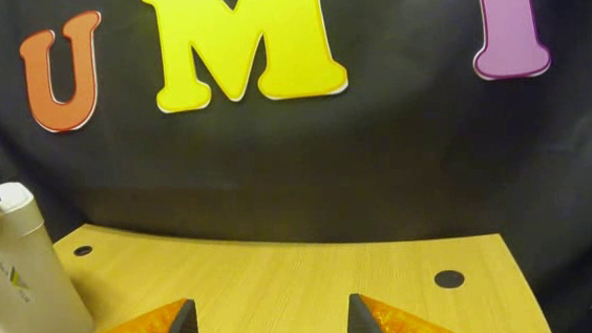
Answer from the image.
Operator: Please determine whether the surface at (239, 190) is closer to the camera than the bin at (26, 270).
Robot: no
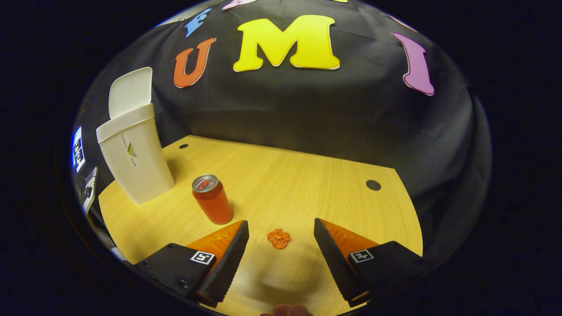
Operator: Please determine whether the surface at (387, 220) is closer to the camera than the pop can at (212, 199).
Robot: no
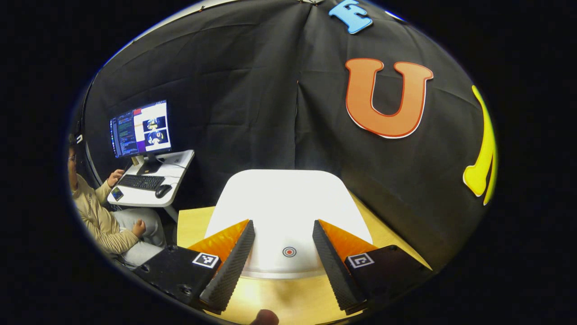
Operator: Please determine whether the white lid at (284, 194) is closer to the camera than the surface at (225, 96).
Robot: yes
